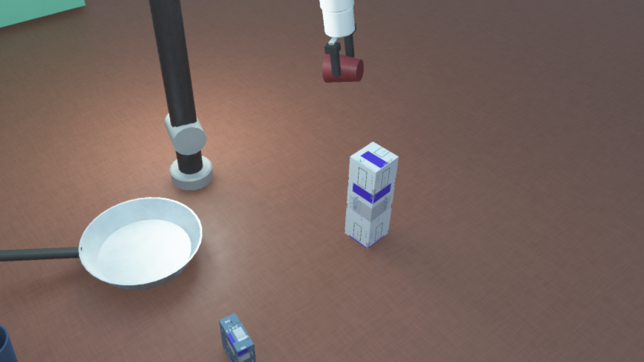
The estimated distance from the pan at (130,244) to the cup at (347,69) is 61 cm.
A straight line from the box at (370,193) to point (625,342) would be 54 cm long.
When the pan at (130,244) and point (190,12) are compared by distance to the camera, the closer is the pan at (130,244).
Measured from the camera, point (216,289) is 118 cm away.
Relative to the camera, the cup at (347,69) sits at a depth of 138 cm.
Between point (619,95) and the box at (370,193), the lens is nearest to the box at (370,193).
The camera is separated from point (267,192) by 139 cm.
Measured in 3D, the distance from point (619,95) to point (73,2) is 174 cm.
